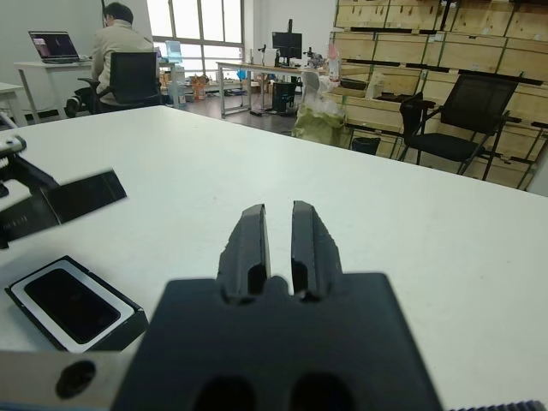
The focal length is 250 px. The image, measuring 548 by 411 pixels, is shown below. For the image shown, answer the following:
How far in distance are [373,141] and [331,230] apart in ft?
7.540

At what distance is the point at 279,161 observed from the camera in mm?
528

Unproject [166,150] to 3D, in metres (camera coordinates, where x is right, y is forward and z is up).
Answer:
(-0.248, 0.542, 0.149)

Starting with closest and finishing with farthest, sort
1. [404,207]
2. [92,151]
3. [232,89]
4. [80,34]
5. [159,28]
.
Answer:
[404,207]
[92,151]
[80,34]
[159,28]
[232,89]

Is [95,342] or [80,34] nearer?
[95,342]

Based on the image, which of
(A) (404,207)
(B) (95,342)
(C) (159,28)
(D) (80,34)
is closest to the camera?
(B) (95,342)

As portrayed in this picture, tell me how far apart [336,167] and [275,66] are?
12.144 ft

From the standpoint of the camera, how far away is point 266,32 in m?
4.380

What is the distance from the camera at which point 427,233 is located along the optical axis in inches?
13.13

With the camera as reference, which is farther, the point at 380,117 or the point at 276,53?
the point at 276,53

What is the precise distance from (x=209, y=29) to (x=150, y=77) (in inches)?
133.55

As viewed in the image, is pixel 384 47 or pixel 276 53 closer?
pixel 384 47

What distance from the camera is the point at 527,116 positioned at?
2.001 meters

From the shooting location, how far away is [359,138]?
2.438m

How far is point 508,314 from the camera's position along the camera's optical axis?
22.6 cm

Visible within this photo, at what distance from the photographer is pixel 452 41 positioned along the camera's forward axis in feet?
7.075

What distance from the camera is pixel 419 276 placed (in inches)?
10.27

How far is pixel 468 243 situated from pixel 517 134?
2.568m

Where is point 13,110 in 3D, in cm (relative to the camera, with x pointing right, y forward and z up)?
(-132.3, 119.1, 53.9)

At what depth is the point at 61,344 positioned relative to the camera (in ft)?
0.511

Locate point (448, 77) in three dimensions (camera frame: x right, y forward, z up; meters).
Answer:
(1.475, 2.244, 1.270)

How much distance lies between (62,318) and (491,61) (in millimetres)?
2981

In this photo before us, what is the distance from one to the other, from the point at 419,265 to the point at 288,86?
4.291 meters
